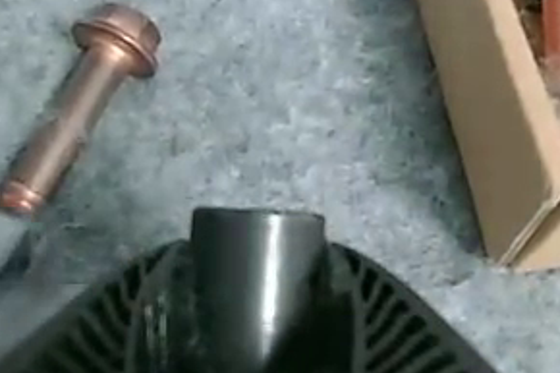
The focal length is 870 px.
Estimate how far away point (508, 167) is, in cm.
16.4
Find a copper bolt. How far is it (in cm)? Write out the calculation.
Pixel: (116, 39)
Edge pixels: (33, 214), (133, 7)
Size in pixels = sqrt((133 - 33)^2 + (214 - 7)^2) = 230 px
True size ≈ 4.9 cm
Distance = focal length * true size / size in pixels = 870 * 4.9 / 230 = 18.5 cm
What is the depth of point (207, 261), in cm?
11.4
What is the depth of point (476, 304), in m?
0.177
